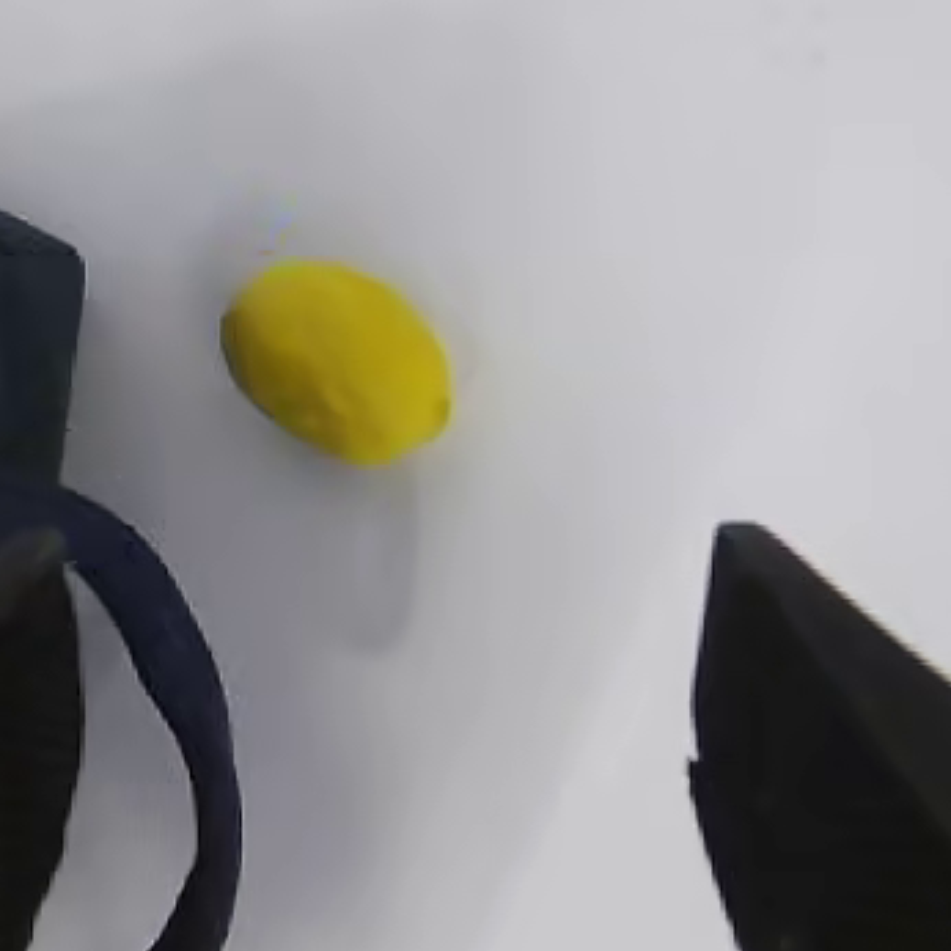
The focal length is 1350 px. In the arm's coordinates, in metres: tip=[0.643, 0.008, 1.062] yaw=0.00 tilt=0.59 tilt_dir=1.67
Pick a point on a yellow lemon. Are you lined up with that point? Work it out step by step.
Yellow lemon: pixel (336, 358)
Going straight down, the gripper lands at: (423, 578)
Error right in the image ~ -0.024 m
Error up in the image ~ 0.064 m
Image right, in the arm's axes = (cos(yaw), sin(yaw)) = (cos(0.00), sin(0.00)) = (1.000, 0.000)
Image up, in the arm's axes = (-sin(yaw), cos(yaw)) = (0.000, 1.000)
Move = error right * image right + error up * image up = -0.024 * (1.000, 0.000) + 0.064 * (0.000, 1.000) = (-0.024, 0.064) m
Target = tip + move = (0.643, 0.008) + (-0.024, 0.064) = (0.619, 0.072) m
Distance to move = sqrt((-0.024)**2 + 0.064**2) = 0.068 m
Lined up (within 0.02 m)? 0.068 >= 0.02, so no
